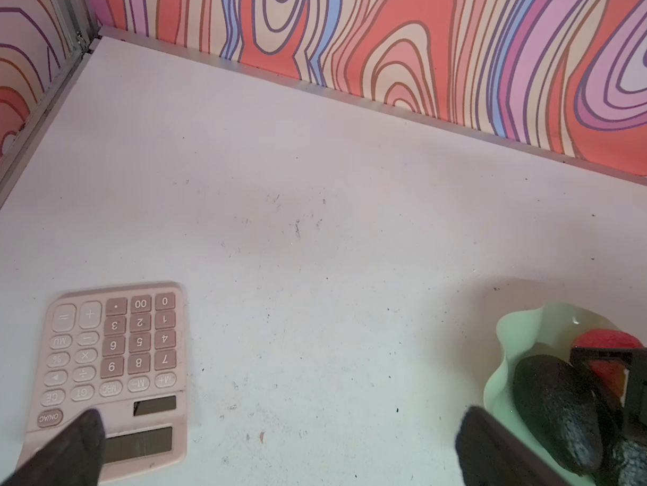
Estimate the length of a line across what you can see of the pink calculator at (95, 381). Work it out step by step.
Real size: about 12.0 cm
Opposite edges: (35, 381), (186, 381)
Apparent size = 186 - 35 = 151 px
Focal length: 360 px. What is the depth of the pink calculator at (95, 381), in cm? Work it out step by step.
Distance from the camera = focal length * real size / apparent size = 360 * 12.0 / 151 = 28.6 cm
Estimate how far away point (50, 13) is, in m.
0.469
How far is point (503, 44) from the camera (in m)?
0.456
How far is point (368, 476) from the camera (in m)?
0.318
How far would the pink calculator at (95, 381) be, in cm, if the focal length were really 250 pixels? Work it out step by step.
Distance from the camera = focal length * real size / apparent size = 250 * 12.0 / 151 = 19.9 cm
